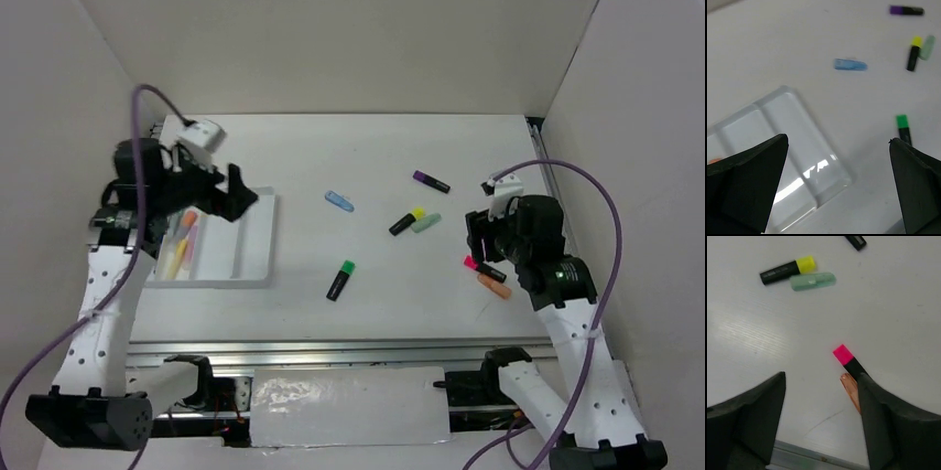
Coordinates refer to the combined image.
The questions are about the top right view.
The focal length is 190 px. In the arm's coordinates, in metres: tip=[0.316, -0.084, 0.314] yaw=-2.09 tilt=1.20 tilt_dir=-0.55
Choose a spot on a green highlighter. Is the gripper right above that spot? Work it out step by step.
Green highlighter: at (903, 128)
Spot straight below the gripper: (831, 167)
Error right in the picture ≈ 0.169 m
Error up in the picture ≈ 0.092 m
Picture right, in the arm's axes = (cos(yaw), sin(yaw)) = (cos(-2.09), sin(-2.09)) = (-0.496, -0.868)
Picture up, in the arm's axes = (-sin(yaw), cos(yaw)) = (0.868, -0.496)
Move = error right * picture right + error up * picture up = 0.169 * (-0.496, -0.868) + 0.092 * (0.868, -0.496) = (-0.004, -0.192) m
Target = tip + move = (0.316, -0.084) + (-0.004, -0.192) = (0.312, -0.276) m
Distance to move = sqrt((-0.004)^2 + (-0.192)^2) = 0.192 m
Lined up (within 0.02 m)? 0.192 >= 0.02, so no
